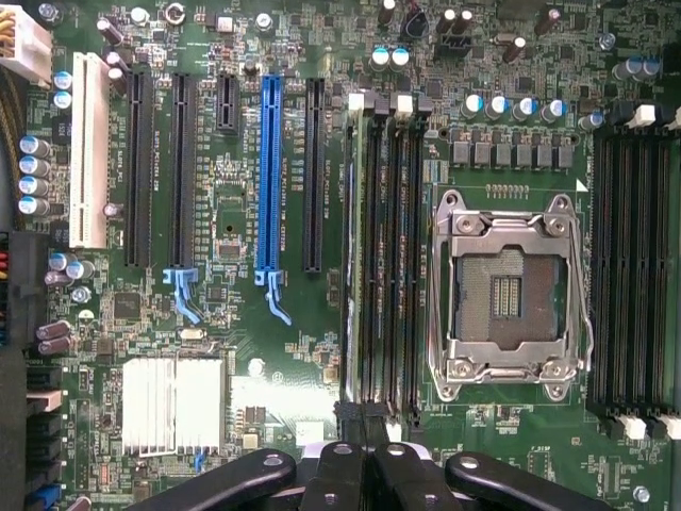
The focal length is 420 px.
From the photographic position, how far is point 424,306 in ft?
0.677

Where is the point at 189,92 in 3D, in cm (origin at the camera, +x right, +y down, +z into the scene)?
(-7.0, -7.8, 19.4)

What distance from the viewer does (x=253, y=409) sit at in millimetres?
203

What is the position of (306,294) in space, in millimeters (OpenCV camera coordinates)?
(-16, 16, 204)

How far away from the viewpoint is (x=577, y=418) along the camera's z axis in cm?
21.2

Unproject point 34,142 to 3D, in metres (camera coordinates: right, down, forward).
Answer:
(-0.139, -0.054, 0.189)

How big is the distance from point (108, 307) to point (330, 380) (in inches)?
4.44

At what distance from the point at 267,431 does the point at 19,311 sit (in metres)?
0.123

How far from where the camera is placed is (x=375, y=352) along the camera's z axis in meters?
0.204

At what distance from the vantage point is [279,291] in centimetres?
20.2

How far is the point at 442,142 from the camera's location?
20.7 cm

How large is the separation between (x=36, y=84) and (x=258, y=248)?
5.15 inches

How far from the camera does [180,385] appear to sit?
19.3 centimetres

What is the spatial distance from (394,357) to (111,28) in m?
0.203

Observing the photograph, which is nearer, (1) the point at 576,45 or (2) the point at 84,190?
(2) the point at 84,190

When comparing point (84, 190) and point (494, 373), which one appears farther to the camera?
point (494, 373)

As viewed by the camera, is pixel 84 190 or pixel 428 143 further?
pixel 428 143

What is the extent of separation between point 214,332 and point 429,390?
10.9cm

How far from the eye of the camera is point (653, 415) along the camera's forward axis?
0.662 feet

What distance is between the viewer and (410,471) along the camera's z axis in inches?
3.42

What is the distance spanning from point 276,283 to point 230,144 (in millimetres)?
72
